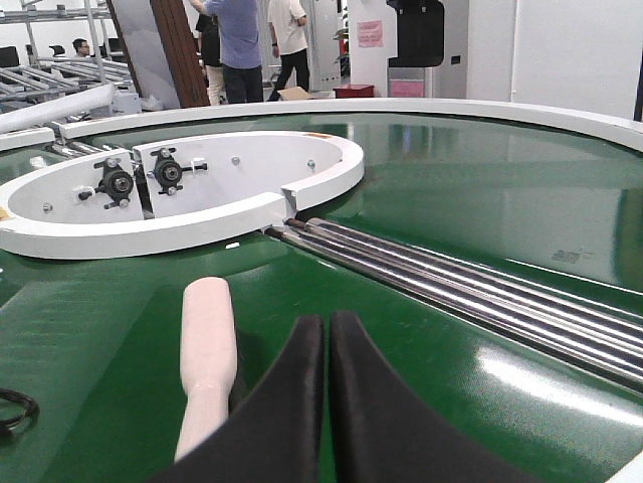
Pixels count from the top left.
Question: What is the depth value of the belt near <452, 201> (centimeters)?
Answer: 73.7 cm

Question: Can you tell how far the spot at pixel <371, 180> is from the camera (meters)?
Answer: 0.880 m

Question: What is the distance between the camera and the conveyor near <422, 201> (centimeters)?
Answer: 74.8 cm

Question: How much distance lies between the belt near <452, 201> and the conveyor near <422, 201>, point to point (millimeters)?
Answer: 44 mm

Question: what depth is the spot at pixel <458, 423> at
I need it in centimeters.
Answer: 32.9 cm

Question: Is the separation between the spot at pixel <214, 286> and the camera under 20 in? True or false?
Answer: true

